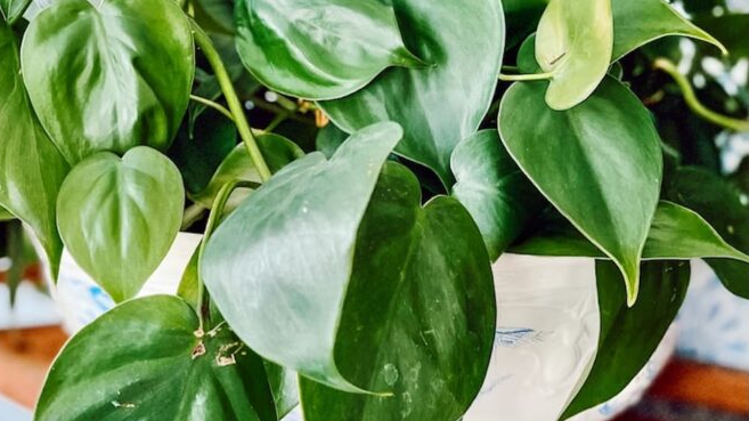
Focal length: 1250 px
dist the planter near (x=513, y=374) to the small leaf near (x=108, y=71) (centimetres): 19.7
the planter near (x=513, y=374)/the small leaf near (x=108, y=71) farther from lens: planter
